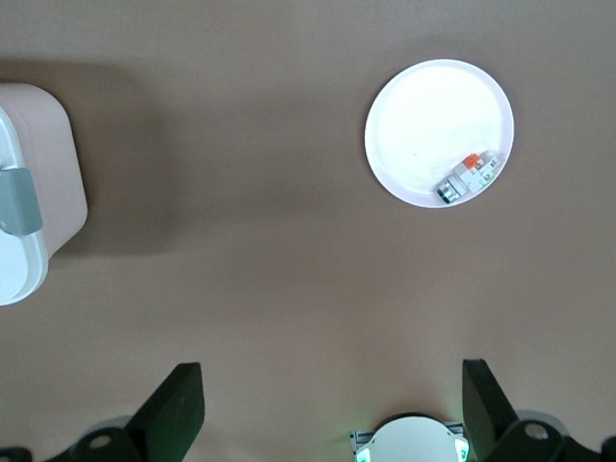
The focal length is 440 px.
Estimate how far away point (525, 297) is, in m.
0.65
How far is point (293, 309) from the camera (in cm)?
64.4
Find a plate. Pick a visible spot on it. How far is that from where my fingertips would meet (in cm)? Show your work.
Where the fingertips would meet: pixel (333, 368), depth ≈ 16.4 cm
Plate: pixel (442, 112), depth ≈ 54.8 cm
Forward = object depth - fingertip depth = 54.8 - 16.4 = 38.4 cm
Right of the fingertips ≈ 11.0 cm
Down from the fingertips ≈ -17.9 cm
Distance = √(forward² + right² + down²) = √(38.4² + 11.0² + (-17.9)²) = 43.8 cm
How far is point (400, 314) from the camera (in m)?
0.65
